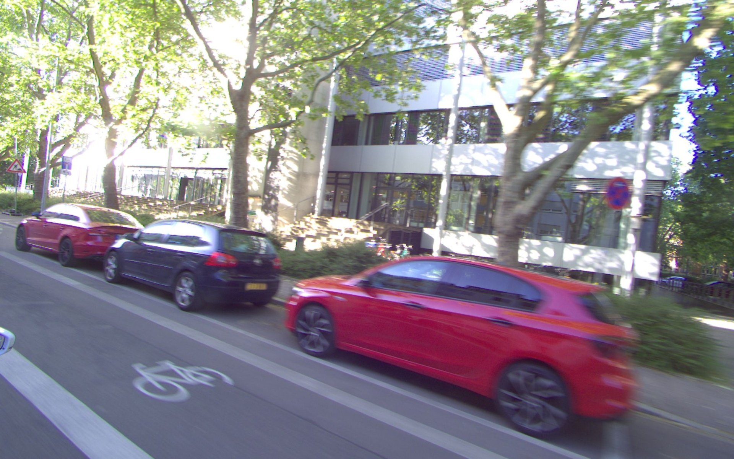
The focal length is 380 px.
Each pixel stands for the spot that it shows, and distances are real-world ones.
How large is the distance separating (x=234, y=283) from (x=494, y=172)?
1733 centimetres

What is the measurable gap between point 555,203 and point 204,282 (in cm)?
2603

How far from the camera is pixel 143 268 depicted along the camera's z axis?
6899mm

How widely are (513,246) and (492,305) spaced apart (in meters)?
4.75

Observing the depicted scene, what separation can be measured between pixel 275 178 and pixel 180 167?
60.6 ft

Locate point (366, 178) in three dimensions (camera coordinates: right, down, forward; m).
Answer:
(-0.16, -4.06, 25.71)

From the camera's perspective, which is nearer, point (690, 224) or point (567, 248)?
point (567, 248)

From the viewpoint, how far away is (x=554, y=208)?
26.6 meters

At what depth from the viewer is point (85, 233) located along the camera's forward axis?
844 centimetres

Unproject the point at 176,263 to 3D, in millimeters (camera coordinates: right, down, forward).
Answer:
(-3233, 386, 6361)

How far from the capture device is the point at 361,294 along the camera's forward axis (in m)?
4.56

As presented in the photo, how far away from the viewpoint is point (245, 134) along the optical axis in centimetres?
1226

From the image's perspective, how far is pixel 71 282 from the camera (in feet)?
23.3

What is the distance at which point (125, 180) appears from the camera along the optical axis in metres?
41.2

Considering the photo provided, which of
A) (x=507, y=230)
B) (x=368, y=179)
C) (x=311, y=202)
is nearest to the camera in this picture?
(x=507, y=230)

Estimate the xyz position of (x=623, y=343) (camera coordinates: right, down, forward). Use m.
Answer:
(2.29, 0.89, 3.39)

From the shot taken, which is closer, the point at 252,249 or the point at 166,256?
the point at 166,256

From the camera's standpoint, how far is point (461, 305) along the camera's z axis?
396 cm

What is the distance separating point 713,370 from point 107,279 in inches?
430

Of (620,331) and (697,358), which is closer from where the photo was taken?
(620,331)

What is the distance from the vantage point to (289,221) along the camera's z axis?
21692 mm

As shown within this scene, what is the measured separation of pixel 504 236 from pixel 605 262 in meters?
12.2

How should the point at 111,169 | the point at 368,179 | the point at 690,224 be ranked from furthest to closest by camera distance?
1. the point at 690,224
2. the point at 368,179
3. the point at 111,169
